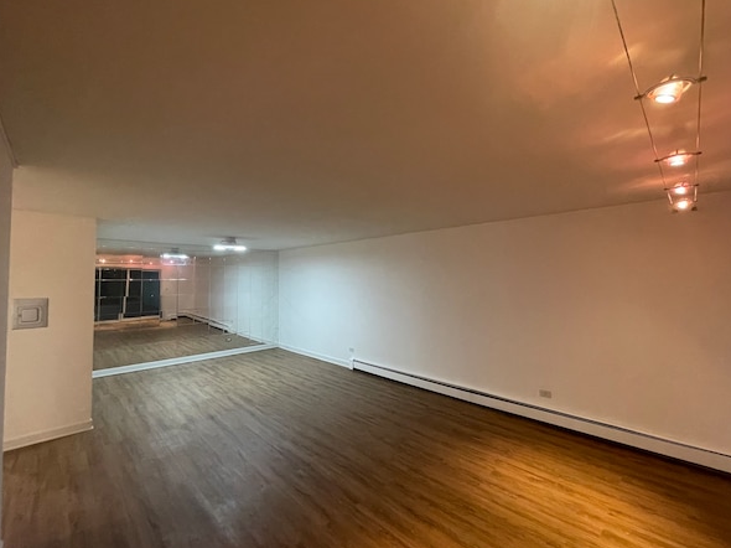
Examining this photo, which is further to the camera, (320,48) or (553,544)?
(553,544)

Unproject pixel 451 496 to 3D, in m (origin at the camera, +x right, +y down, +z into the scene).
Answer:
(0.69, 1.78, 2.75)

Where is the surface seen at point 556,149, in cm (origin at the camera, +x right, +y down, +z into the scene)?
(115, -75, 200)

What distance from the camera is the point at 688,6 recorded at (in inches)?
37.0

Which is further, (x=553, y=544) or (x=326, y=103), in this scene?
(x=553, y=544)

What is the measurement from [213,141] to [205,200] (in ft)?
5.13

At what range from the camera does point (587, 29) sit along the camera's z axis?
103 cm

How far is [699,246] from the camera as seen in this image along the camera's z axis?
10.1ft

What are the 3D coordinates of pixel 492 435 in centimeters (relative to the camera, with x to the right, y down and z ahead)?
(141, 179, 379)

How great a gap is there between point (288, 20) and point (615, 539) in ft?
11.1

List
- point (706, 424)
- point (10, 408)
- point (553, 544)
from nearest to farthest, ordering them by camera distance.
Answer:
1. point (553, 544)
2. point (706, 424)
3. point (10, 408)

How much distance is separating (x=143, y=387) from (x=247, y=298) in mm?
3770

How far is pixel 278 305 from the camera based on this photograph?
8.61 meters

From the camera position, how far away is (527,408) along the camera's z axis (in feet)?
13.7

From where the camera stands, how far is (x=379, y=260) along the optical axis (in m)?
6.06

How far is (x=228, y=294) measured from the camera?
9.53m

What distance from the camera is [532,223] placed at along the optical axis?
4.16m

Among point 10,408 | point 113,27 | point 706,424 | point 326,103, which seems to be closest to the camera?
point 113,27

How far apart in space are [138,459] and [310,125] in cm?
360

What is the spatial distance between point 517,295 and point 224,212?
3.69m

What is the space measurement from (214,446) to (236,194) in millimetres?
2606

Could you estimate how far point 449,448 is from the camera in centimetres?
353

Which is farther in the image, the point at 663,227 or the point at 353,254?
the point at 353,254
